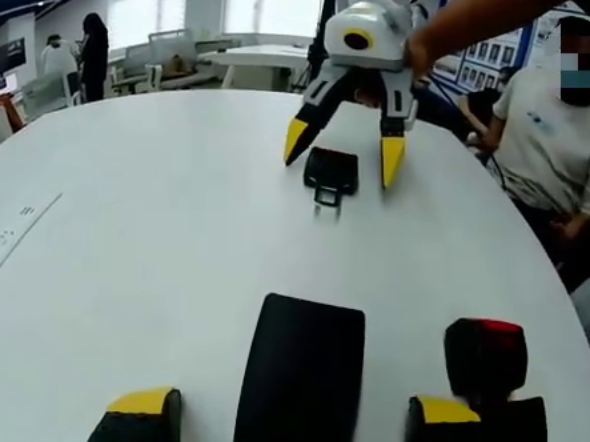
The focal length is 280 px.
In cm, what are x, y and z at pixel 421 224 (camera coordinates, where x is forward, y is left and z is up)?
(25.0, -11.9, 0.0)

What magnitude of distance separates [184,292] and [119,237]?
83 millimetres

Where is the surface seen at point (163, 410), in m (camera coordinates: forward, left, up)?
(0.076, 0.047, -0.066)

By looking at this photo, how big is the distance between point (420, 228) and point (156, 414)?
24.5 centimetres

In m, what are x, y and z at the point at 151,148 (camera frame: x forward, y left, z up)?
(0.323, 0.181, 0.099)

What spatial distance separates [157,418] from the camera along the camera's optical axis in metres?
0.070

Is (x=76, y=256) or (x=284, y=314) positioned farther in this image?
(x=76, y=256)

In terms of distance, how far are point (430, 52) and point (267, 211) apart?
0.277m

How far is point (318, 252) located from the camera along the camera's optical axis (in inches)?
7.93

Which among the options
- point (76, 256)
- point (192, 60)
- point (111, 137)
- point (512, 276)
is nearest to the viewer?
point (76, 256)

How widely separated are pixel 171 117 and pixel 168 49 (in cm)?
281.3

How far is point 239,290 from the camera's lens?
16.6cm

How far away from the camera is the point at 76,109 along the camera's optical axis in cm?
55.3

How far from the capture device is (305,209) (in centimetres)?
24.1

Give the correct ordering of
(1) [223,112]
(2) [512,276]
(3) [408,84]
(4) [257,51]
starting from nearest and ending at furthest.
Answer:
(2) [512,276] → (3) [408,84] → (1) [223,112] → (4) [257,51]

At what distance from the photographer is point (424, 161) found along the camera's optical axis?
15.01 inches

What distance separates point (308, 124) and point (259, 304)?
0.646ft

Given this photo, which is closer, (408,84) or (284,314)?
(284,314)

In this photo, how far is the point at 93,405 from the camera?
0.306 ft

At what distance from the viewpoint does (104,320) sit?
0.134 metres

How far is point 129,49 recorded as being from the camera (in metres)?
2.848

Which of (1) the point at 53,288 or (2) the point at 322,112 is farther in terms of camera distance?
(2) the point at 322,112

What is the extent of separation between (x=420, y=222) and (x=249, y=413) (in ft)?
0.736
